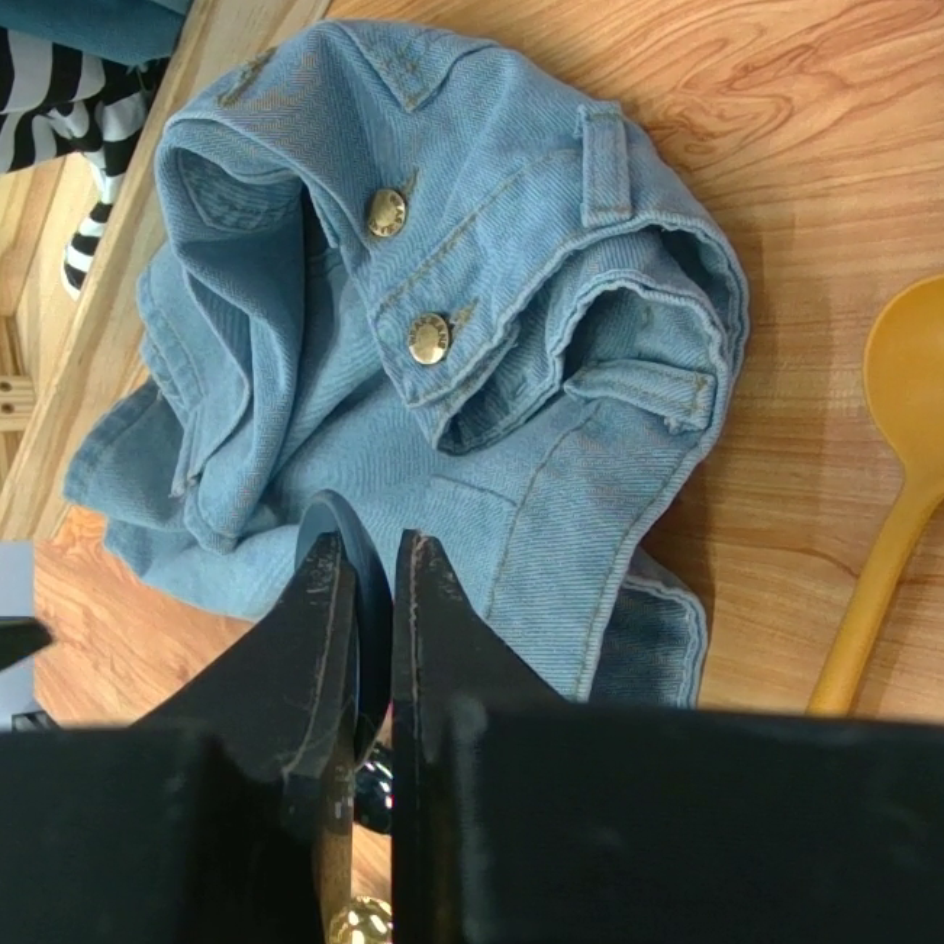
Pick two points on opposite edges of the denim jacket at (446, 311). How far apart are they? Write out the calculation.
True span ≈ 16.1 cm
Edges: (389, 551), (510, 50)
Span in pixels = √((510 − 389)² + (551 − 50)²) = 515 px
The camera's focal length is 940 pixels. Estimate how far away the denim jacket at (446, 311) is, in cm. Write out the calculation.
Depth = focal length × true span / span in pixels = 940 × 16.1 / 515 = 29.4 cm
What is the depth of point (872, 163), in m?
0.215
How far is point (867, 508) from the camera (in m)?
0.218
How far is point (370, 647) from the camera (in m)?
0.107
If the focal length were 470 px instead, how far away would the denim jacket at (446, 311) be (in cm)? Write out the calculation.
Depth = focal length × true span / span in pixels = 470 × 16.1 / 515 = 14.7 cm
